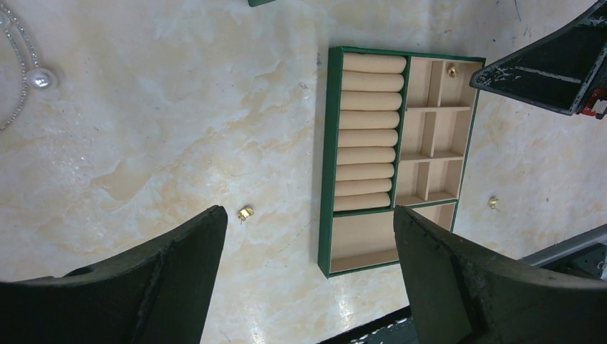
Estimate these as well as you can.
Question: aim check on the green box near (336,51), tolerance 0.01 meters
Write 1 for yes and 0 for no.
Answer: 0

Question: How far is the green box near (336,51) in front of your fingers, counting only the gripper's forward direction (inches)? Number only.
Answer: 6.3

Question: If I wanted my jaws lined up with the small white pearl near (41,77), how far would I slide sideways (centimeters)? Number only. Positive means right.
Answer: -17.4

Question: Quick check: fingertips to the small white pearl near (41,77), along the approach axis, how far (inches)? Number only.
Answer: 3.7

